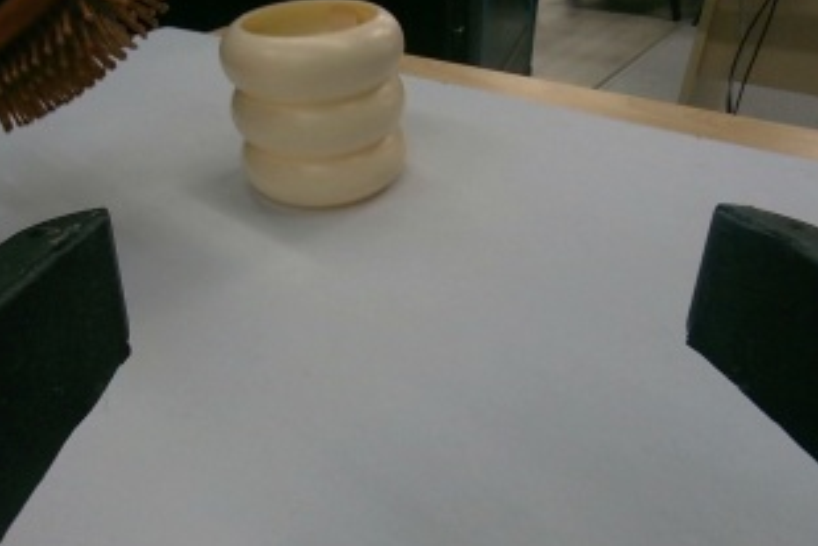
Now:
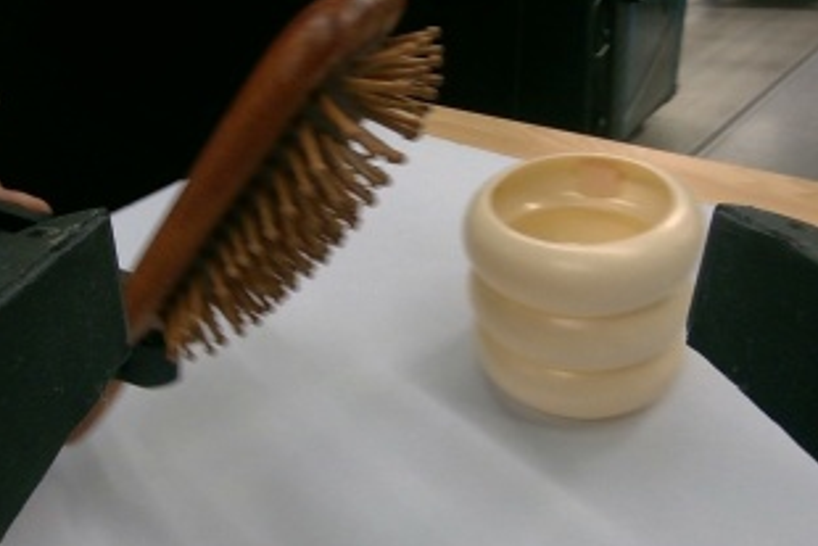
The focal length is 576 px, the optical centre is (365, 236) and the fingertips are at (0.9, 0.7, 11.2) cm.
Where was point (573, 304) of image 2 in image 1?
[300, 90]
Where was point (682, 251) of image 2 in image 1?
[382, 46]
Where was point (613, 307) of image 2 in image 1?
[332, 89]
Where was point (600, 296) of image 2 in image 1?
[319, 79]
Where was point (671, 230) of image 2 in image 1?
[373, 30]
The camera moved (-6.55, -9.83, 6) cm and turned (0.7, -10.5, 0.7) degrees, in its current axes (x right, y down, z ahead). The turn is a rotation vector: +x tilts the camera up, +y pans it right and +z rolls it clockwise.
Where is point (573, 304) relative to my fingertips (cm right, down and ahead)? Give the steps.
In image 1: (300, 90)
Lens distortion: small
With the camera's turn undone = (300, 90) rotated by (-0.7, 10.5, -0.7) degrees = (404, 98)
Disparity in y = 98 − 304 = -206 px
Pixels from centre = 98 − 236 = -138 px
Depth = (focal length × move down − pixels from centre × move ahead) ÷ disparity = (576 × (-9.83) − (-138) × 6) ÷ (-206) = (-5662.08 − (-828)) ÷ (-206) = -4834.08 ÷ (-206) = 23.5 cm
Right of the camera = (x − centre x) × depth ÷ focal length = (573 − 365) × 23.5 ÷ 576 = 8.5 cm
Down from the camera = (y − centre y) × depth ÷ focal length = (304 − 236) × 23.5 ÷ 576 = 2.8 cm
From the fingertips = (right, down, depth) − fingertips = (8.5, 2.8, 23.5) − (0.9, 0.7, 11.2) = (7.6, 2.1, 12.3) cm
Would closing now pinch that exact spot? no
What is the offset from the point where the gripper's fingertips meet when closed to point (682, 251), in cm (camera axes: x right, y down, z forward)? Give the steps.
In image 1: (382, 46)
Lens distortion: small
With the camera's turn undone = (382, 46) rotated by (-0.7, 10.5, -0.7) degrees = (487, 49)
Disparity in y = 49 − 251 = -202 px
Pixels from centre = 49 − 236 = -187 px
Depth = (focal length × move down − pixels from centre × move ahead) ÷ disparity = (576 × (-9.83) − (-187) × 6) ÷ (-202) = (-5662.08 − (-1122)) ÷ (-202) = -4540.08 ÷ (-202) = 22.5 cm
Right of the camera = (x − centre x) × depth ÷ focal length = (682 − 365) × 22.5 ÷ 576 = 12.4 cm
Down from the camera = (y − centre y) × depth ÷ focal length = (251 − 236) × 22.5 ÷ 576 = 0.6 cm
From the fingertips = (right, down, depth) − fingertips = (12.4, 0.6, 22.5) − (0.9, 0.7, 11.2) = (11.5, -0.1, 11.3) cm
Would closing now pinch that exact spot? no
